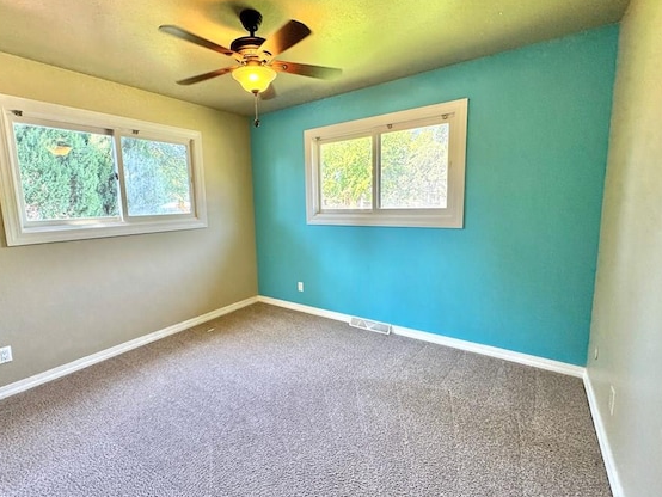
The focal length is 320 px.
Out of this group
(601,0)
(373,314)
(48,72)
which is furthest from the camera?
(373,314)

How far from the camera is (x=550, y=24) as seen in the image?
204cm

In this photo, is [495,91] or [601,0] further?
[495,91]

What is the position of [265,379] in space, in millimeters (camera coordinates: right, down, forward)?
(-506, 996, 2423)

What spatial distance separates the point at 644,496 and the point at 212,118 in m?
4.08

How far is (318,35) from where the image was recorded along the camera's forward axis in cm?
204

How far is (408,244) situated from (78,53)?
2969mm

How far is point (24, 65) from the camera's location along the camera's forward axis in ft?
6.98

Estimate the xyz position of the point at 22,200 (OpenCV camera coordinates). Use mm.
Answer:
(-2253, -354, 2176)

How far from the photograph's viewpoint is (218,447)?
1735 mm

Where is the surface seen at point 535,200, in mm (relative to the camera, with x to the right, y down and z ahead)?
(1489, -358, 2428)

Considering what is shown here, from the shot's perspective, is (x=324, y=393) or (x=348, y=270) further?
(x=348, y=270)

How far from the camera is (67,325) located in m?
2.48

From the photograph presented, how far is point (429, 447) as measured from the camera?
5.77ft

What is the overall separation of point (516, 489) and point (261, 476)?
3.87 ft

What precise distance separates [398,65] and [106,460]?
10.7 feet

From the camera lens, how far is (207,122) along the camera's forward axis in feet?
11.3

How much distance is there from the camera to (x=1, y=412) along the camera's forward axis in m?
1.98

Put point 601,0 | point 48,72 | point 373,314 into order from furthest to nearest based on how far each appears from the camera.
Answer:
point 373,314
point 48,72
point 601,0

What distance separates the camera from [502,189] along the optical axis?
255 centimetres

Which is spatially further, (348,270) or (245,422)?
(348,270)

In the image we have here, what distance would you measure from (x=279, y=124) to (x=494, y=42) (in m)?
2.27

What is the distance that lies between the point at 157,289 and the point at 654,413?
3.47 m
